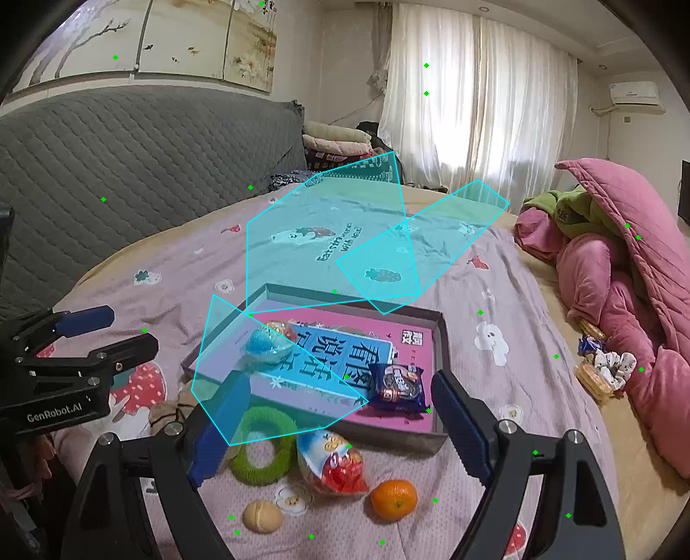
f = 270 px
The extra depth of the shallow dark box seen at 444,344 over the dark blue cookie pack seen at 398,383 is 6.6 centimeters.
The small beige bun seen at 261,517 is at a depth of 14.9 centimeters.
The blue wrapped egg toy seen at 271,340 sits 30.1 centimeters from the camera.
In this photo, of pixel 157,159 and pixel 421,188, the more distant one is pixel 421,188.
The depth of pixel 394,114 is 215.4 centimeters.
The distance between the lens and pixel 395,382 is 27.1 centimeters.
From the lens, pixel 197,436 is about 6.6 centimeters away.
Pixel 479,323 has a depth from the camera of 42.0 centimeters.
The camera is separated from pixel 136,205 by 60.8 centimeters.
